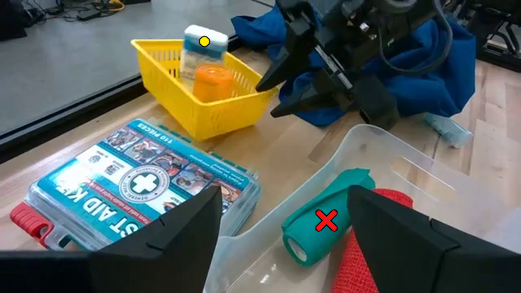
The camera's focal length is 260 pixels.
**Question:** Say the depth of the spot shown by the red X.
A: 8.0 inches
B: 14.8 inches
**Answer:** A

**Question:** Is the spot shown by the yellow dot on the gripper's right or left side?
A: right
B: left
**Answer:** B

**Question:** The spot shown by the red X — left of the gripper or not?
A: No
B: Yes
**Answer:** A

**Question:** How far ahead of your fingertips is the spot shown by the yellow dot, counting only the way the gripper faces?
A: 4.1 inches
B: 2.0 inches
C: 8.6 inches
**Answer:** C

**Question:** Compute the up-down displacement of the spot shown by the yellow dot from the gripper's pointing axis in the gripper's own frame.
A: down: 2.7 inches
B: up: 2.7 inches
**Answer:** B

